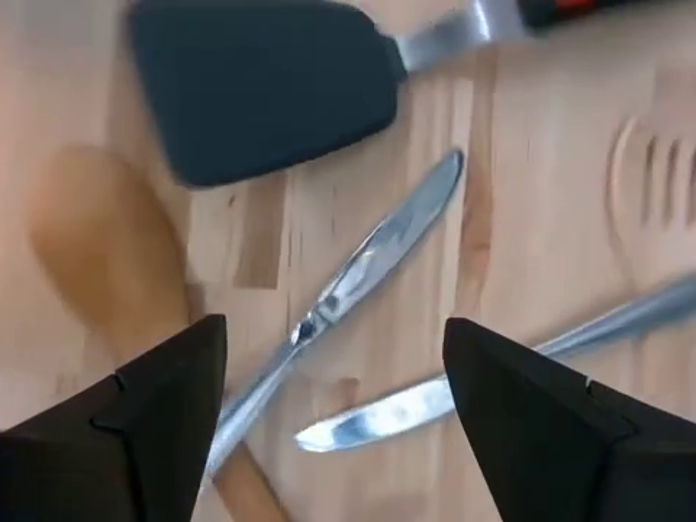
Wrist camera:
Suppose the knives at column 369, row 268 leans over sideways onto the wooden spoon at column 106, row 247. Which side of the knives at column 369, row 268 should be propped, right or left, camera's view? left
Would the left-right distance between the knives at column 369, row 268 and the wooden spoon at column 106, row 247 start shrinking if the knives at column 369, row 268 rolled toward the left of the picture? yes
